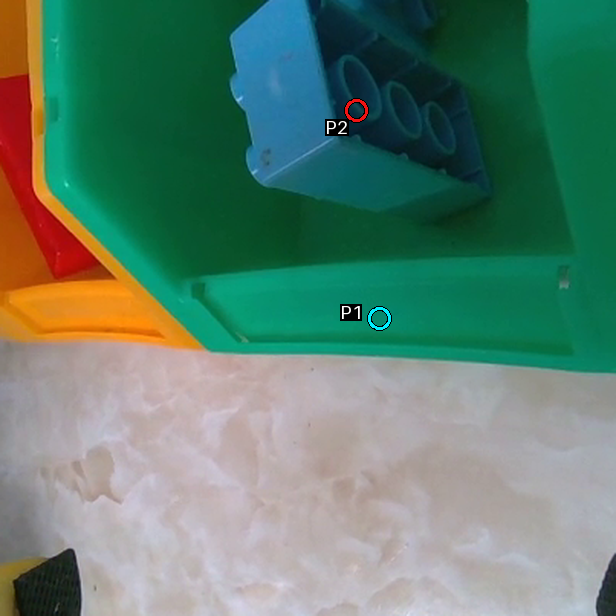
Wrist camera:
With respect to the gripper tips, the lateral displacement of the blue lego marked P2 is 0.4cm right.
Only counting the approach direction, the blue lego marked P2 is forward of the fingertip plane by 4.9cm.
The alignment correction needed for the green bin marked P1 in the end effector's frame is 1.0cm right and 2.3cm up.
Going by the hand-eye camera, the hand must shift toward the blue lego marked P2 up.
